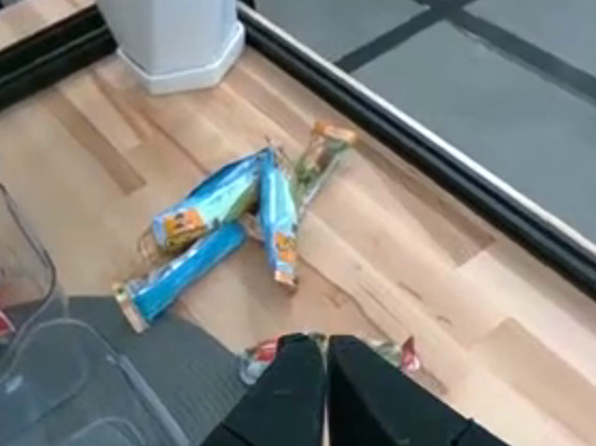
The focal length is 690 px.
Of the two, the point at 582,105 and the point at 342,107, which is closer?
the point at 342,107

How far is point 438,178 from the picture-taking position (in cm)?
58.9

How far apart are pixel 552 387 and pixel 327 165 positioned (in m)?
0.252

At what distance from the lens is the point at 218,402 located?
1.569 ft

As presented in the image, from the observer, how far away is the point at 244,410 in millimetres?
78

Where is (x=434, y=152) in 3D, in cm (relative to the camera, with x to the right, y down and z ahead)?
(11.5, -5.9, 60.1)

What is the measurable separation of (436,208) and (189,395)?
248mm

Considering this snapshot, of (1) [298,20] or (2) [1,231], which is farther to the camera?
(1) [298,20]

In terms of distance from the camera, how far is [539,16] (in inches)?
83.66

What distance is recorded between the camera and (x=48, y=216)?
24.11 inches

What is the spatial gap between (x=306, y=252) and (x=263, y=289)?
4.7cm

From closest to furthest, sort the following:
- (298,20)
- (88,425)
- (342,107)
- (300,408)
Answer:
(300,408) → (88,425) → (342,107) → (298,20)

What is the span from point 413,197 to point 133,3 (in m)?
0.301

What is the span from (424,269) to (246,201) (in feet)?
0.487

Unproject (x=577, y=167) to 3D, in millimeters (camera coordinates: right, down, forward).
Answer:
(676, -133, 1720)

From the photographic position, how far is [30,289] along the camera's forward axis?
560 millimetres

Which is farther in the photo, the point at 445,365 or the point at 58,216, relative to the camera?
the point at 58,216

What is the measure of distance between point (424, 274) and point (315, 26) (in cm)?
179.2

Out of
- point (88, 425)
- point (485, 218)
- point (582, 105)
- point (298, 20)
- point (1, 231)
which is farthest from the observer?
point (298, 20)

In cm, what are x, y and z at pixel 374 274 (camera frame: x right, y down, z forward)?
(5.8, 4.0, 53.8)

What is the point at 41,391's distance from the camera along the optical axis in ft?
1.626

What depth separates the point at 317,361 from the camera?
0.310 feet

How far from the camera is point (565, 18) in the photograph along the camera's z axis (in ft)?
6.936
